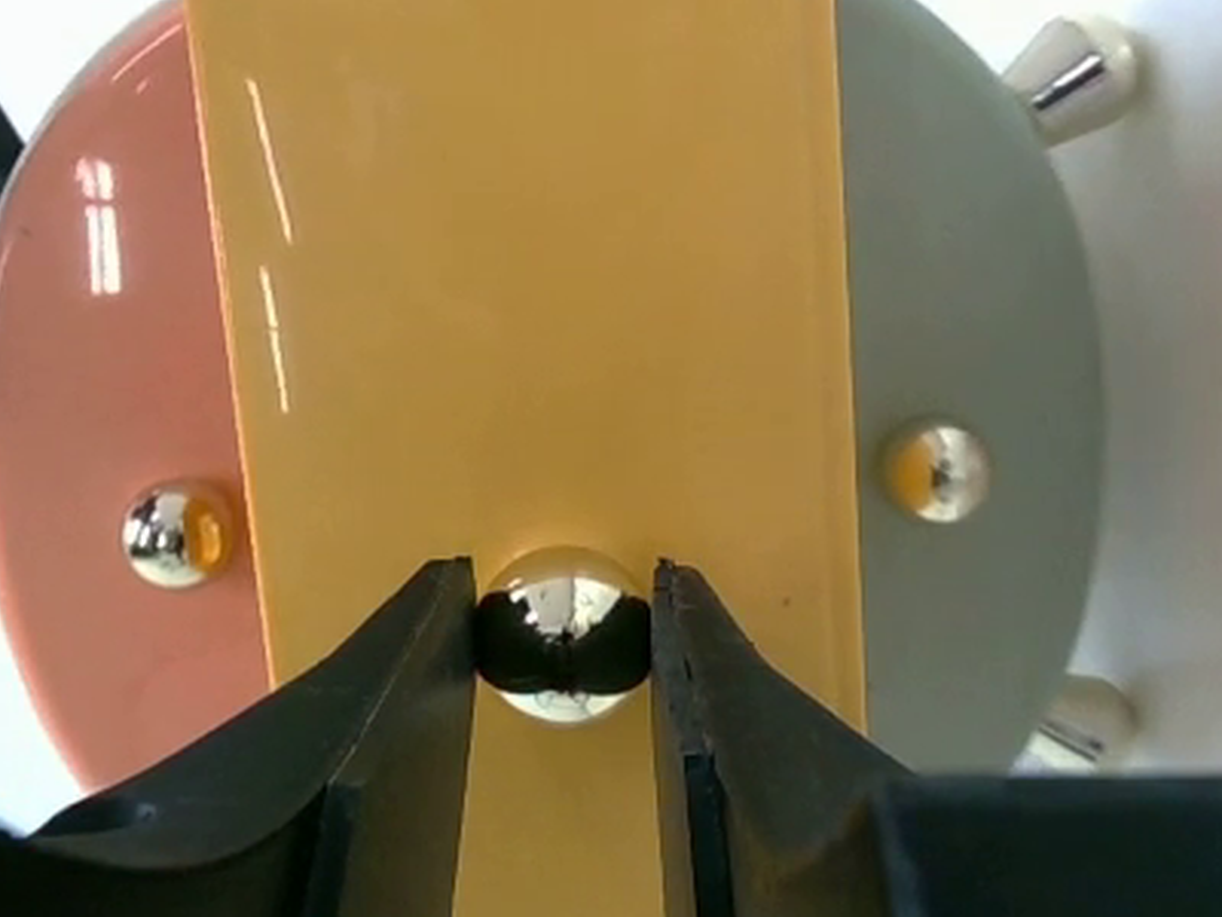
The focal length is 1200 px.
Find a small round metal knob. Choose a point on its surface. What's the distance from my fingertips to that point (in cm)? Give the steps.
Where the fingertips would meet: at (555, 588), depth ≈ 14.9 cm
Small round metal knob: at (566, 643), depth ≈ 13.9 cm
Forward = object depth - fingertip depth = 13.9 - 14.9 = -1.0 cm
Right of the fingertips ≈ 0.2 cm
Down from the fingertips ≈ 0.5 cm
Total distance = sqrt(forward^2 + right^2 + down^2) = sqrt((-1.0)^2 + 0.2^2 + 0.5^2) = 1.1 cm
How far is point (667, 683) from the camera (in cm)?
10.8
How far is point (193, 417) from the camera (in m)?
0.24
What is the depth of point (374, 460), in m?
0.15
